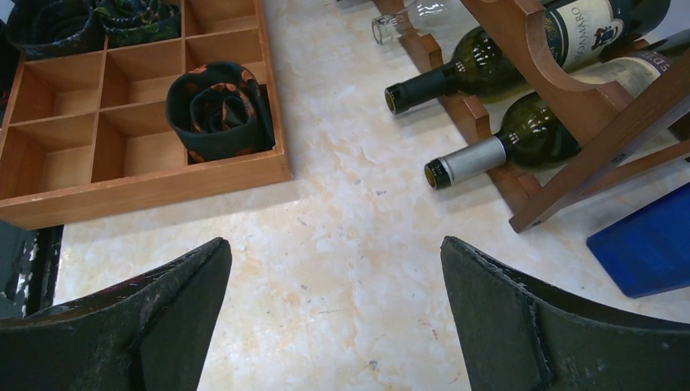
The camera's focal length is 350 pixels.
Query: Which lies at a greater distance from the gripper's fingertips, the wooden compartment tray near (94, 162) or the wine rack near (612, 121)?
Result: wooden compartment tray
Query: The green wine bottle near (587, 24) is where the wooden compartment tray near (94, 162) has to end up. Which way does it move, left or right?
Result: right
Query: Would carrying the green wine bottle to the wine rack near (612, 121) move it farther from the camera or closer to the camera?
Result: closer
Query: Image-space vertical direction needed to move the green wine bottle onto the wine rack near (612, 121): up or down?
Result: down
